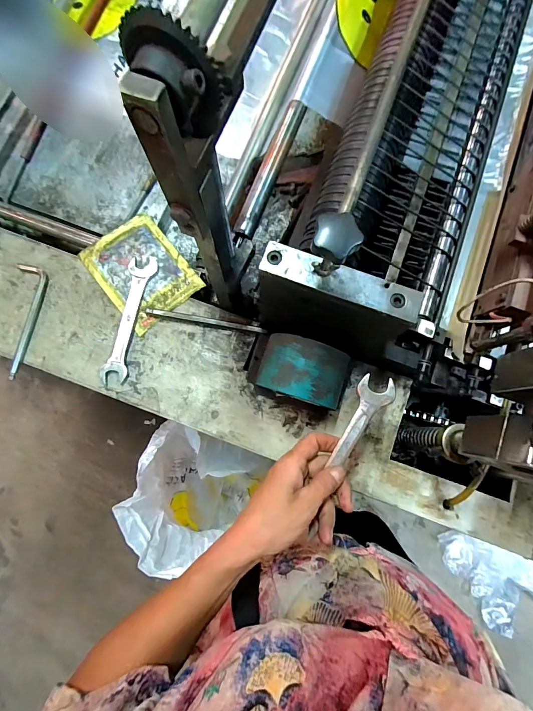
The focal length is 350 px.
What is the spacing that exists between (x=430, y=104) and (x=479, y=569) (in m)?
1.440

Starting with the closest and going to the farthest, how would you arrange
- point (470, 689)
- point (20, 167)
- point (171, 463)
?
point (470, 689)
point (20, 167)
point (171, 463)

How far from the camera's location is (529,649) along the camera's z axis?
123.4 cm

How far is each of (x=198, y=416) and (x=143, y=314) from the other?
0.515 ft

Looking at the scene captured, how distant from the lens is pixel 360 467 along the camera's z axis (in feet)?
1.465

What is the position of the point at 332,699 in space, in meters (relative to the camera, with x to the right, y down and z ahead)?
(0.041, 0.215, 0.219)

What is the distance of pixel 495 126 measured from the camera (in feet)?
1.606

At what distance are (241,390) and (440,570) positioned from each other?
1314mm

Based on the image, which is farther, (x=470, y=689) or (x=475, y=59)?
(x=475, y=59)

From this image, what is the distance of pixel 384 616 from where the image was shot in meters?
0.345

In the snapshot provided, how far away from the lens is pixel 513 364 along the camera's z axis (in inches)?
10.87

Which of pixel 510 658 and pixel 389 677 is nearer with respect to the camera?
pixel 389 677

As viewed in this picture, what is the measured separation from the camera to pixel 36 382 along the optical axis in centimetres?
136.2

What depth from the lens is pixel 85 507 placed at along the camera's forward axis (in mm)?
1274

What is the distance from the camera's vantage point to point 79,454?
4.319 feet

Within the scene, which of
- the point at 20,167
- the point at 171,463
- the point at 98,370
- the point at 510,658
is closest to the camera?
the point at 98,370

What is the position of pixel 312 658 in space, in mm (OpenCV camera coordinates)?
(32, 207, 239)

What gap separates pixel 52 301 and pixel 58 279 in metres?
0.032

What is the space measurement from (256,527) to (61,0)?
2.995 ft

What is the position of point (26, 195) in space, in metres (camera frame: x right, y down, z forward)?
(-0.374, -0.249, 0.544)

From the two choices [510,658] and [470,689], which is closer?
[470,689]

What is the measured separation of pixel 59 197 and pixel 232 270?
363mm

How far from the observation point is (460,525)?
1.421 ft
